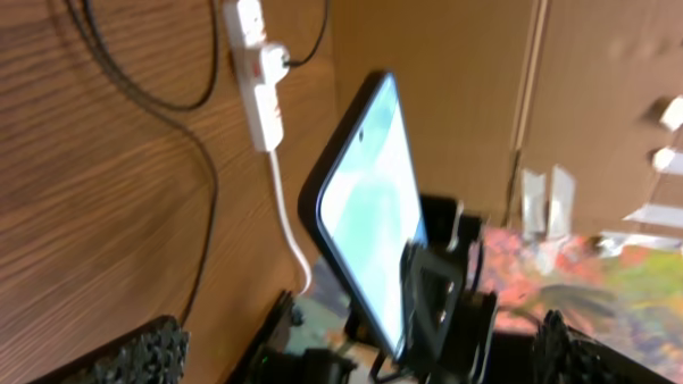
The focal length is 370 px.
Measured from the fingertips in the gripper frame, the phone at [359, 206] lies 0.0 inches left, 0.4 inches up and 2.3 inches forward.
